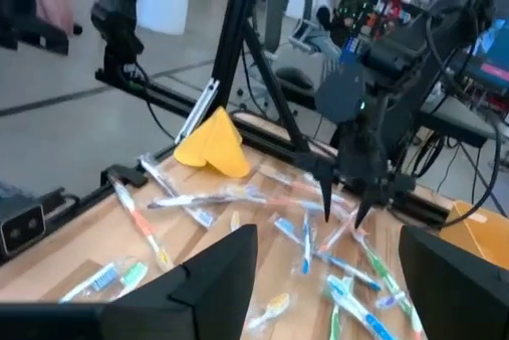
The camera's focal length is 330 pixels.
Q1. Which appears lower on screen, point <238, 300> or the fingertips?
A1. point <238, 300>

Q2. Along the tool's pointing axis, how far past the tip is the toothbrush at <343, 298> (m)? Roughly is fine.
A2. 0.23 m

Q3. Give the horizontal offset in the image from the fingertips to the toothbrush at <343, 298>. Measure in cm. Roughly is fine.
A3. right: 5 cm

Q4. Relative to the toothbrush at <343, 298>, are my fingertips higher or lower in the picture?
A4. higher

